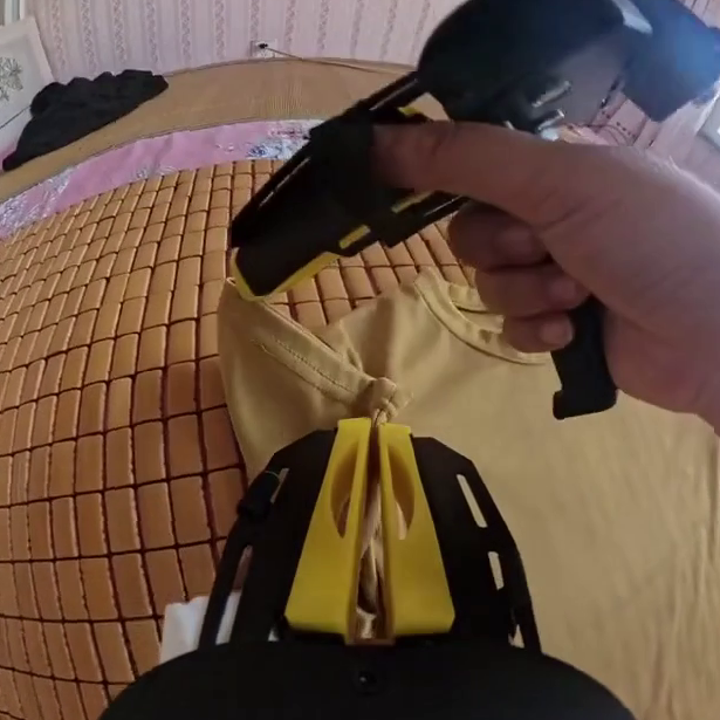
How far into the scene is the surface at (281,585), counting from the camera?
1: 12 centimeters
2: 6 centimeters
2
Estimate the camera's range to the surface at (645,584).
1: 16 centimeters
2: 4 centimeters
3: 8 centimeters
1
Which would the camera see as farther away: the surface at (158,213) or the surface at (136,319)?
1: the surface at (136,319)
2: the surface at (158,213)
2
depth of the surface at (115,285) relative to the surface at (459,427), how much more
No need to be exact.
4 centimeters
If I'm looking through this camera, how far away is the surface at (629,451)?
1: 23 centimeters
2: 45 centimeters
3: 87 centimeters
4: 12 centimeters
1
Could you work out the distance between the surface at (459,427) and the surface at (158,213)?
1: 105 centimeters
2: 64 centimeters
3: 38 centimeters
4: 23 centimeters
3
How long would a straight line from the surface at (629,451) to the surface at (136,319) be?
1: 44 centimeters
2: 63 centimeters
1
